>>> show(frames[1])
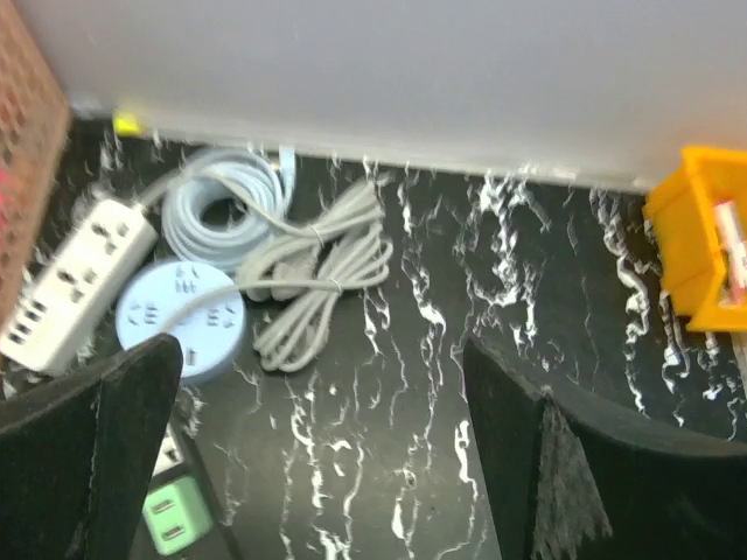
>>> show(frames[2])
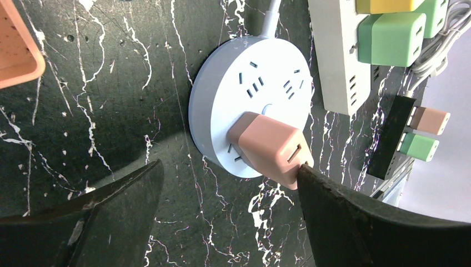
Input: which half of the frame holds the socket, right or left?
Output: right
